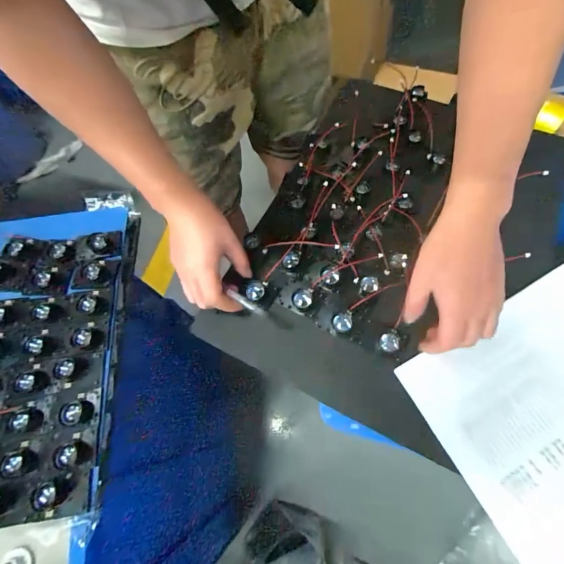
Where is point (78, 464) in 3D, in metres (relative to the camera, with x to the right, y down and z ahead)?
(-0.202, 0.183, 0.366)

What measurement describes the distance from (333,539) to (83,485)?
0.677 meters

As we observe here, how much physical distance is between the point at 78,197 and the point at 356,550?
1522 millimetres

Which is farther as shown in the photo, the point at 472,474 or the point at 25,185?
the point at 25,185

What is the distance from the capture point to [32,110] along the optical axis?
4.799ft

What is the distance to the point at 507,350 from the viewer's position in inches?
14.32

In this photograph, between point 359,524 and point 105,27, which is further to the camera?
point 359,524

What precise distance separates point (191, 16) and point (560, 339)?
22.25 inches

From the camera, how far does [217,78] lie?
0.447 meters

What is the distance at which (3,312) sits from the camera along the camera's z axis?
16.83 inches

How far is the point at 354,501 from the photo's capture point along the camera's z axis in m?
0.851

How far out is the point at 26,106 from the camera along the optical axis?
1451 millimetres

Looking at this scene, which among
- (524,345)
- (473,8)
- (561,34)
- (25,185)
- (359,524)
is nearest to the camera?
(561,34)

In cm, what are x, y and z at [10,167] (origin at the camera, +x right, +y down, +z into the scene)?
(-96.4, -41.9, 127.5)

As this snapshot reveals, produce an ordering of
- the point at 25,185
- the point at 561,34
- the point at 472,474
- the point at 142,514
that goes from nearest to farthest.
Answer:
the point at 561,34, the point at 472,474, the point at 142,514, the point at 25,185

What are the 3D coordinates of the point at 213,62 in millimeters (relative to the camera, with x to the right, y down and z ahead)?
(-86, -288, 433)

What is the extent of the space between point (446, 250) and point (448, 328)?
0.233 feet

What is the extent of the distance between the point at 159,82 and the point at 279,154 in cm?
24.7

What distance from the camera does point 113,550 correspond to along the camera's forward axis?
0.439 m

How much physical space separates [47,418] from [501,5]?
553 mm

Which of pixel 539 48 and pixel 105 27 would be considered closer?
pixel 539 48

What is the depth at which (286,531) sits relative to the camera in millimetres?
741

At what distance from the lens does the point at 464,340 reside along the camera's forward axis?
0.296 metres
